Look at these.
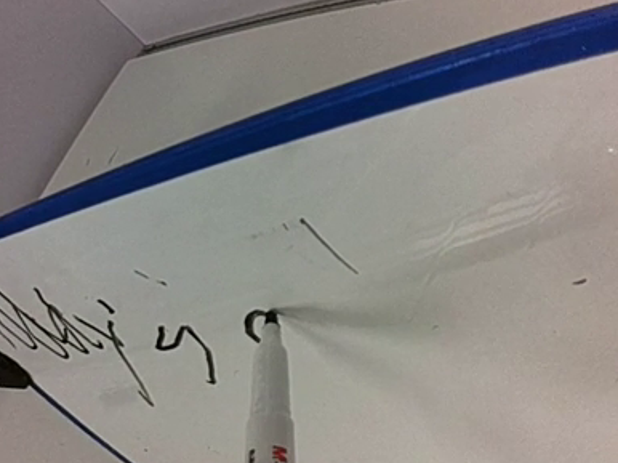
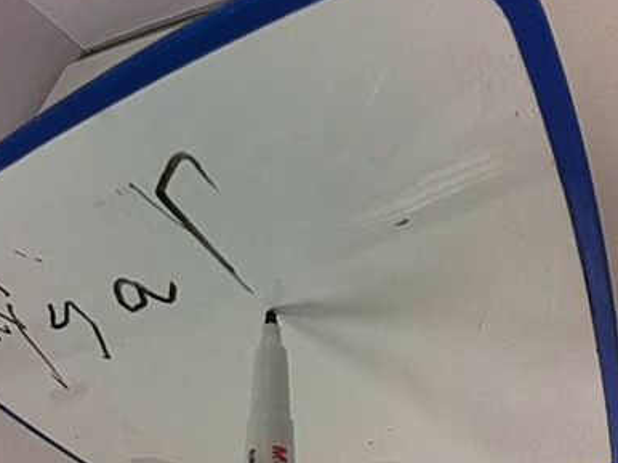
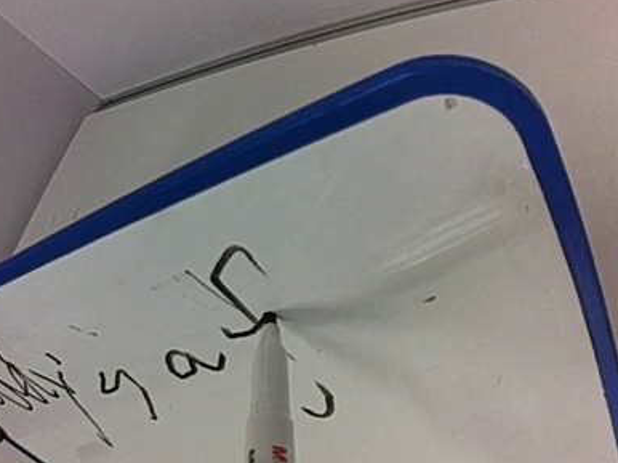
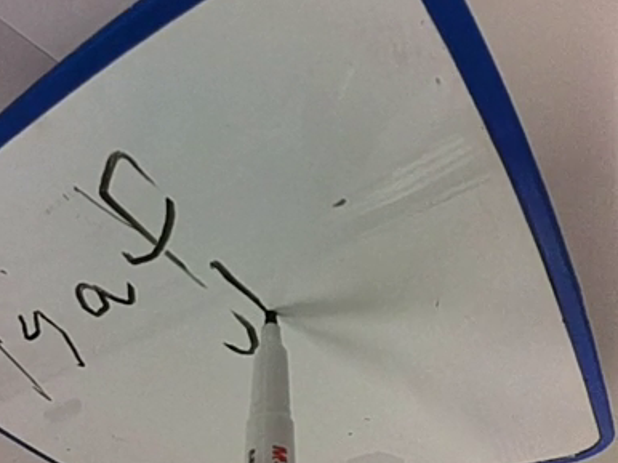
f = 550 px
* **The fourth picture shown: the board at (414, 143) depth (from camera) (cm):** 9.7
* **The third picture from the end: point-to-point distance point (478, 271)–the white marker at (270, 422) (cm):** 5.5
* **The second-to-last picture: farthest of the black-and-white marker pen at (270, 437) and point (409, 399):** point (409, 399)
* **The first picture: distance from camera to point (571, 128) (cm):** 8.5
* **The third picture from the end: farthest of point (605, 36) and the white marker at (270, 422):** point (605, 36)
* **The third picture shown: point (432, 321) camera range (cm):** 12.9
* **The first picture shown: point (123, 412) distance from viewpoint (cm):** 23.8
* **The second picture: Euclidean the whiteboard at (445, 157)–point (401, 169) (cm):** 0.9
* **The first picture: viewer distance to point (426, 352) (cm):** 13.8
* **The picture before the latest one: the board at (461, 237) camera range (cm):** 11.0
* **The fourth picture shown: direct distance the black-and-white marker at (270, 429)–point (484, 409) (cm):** 8.8
